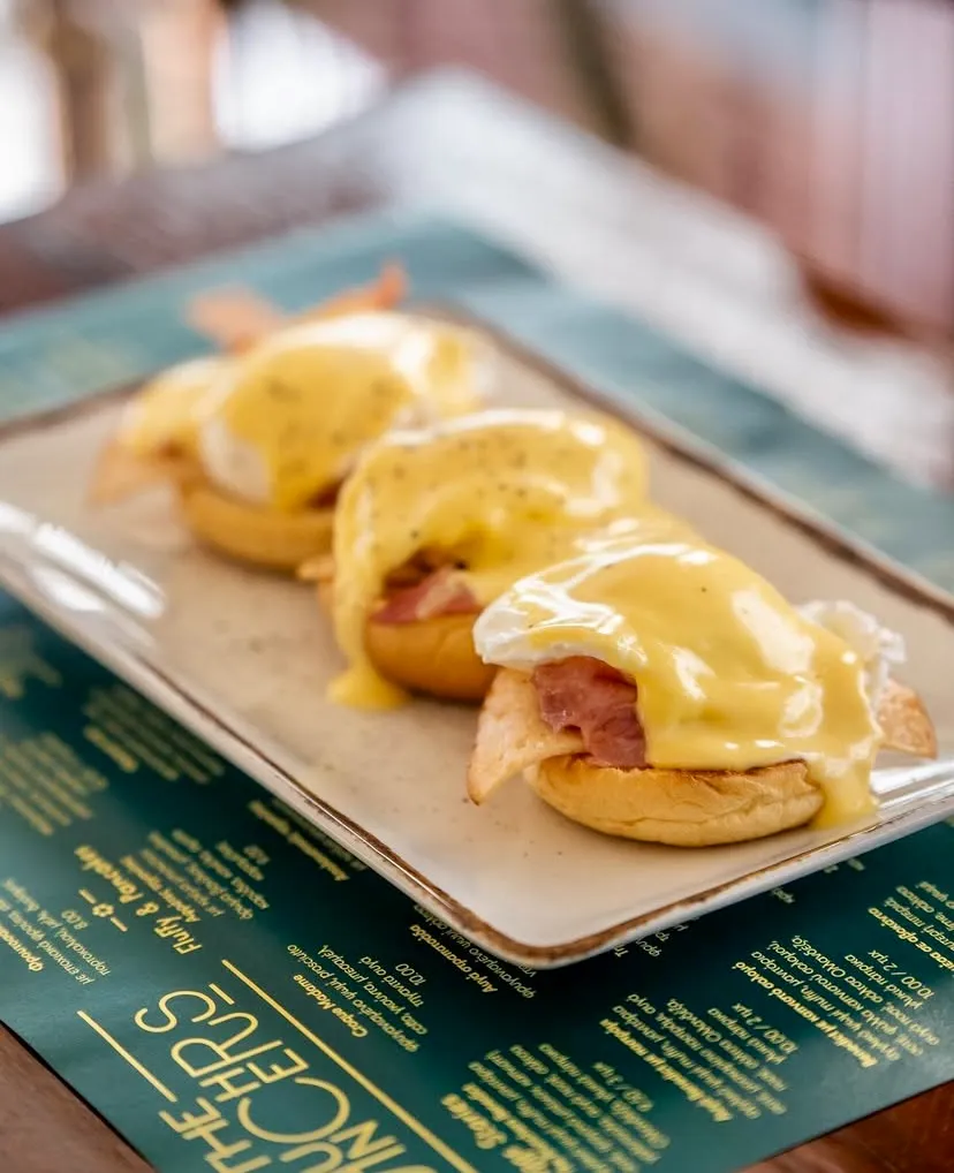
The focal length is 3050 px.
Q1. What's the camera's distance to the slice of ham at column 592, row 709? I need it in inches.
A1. 28.3 in.

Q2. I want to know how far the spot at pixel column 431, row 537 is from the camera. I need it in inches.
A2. The camera is 31.1 in from the spot at pixel column 431, row 537.

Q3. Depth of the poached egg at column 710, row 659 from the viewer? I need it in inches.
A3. Close to 28.3 in.

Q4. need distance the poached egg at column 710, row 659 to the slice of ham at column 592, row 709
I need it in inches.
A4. 1.2 in or so.

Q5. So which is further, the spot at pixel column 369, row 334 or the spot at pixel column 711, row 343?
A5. The more distant is the spot at pixel column 711, row 343.

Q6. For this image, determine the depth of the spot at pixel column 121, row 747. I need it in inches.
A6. The spot at pixel column 121, row 747 sits about 31.9 in away.

